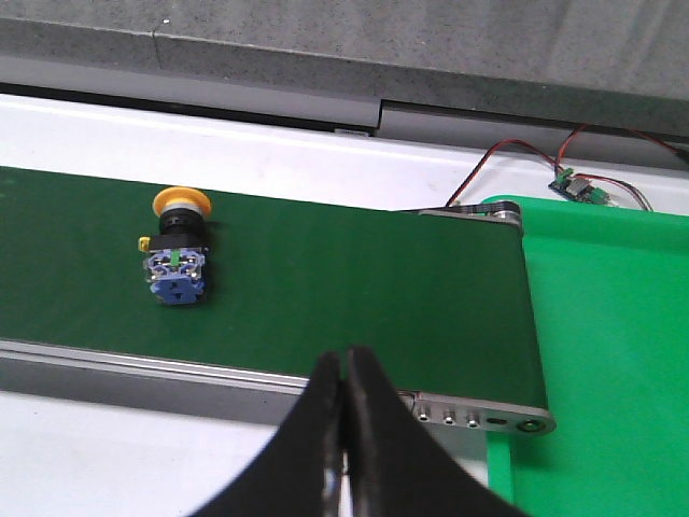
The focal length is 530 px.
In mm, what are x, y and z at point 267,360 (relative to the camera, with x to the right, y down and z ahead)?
(-44, 68, 314)

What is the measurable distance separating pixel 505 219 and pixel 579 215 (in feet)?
0.354

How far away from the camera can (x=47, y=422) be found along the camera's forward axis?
34.6cm

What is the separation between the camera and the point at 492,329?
13.25 inches

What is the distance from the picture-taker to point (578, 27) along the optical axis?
574 millimetres

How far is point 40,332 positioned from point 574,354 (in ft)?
1.197

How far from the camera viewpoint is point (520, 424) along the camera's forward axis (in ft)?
1.004

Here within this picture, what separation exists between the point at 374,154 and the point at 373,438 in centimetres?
49.5

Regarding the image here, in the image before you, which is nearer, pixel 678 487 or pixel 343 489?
pixel 343 489

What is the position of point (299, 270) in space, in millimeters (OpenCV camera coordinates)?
(-28, 17, 360)

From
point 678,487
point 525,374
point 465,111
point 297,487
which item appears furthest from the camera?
point 465,111

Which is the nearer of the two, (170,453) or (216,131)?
(170,453)

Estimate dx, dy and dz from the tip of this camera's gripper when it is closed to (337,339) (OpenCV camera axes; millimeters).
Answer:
(-5, 26, 210)

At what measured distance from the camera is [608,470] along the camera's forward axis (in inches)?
13.54

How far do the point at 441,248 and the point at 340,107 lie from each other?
244 millimetres

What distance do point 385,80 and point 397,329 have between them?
0.903ft

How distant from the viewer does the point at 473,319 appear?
1.119 ft

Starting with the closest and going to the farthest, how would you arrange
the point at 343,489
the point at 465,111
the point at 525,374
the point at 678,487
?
the point at 343,489 < the point at 525,374 < the point at 678,487 < the point at 465,111

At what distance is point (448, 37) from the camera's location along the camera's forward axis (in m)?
0.542

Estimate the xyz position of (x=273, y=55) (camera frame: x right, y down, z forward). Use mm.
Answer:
(-64, -181, 505)

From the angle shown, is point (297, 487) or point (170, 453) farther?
point (170, 453)

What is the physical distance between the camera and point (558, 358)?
399mm

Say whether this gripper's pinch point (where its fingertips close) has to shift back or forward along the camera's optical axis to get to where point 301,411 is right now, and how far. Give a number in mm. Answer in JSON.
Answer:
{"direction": "back", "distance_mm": 31}

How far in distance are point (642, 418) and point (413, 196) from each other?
261 mm

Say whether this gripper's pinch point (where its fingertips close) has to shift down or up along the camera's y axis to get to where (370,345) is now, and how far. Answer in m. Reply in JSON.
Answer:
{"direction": "down", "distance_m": 0.029}

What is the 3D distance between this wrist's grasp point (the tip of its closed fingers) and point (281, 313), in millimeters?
224

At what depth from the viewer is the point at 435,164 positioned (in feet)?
1.809
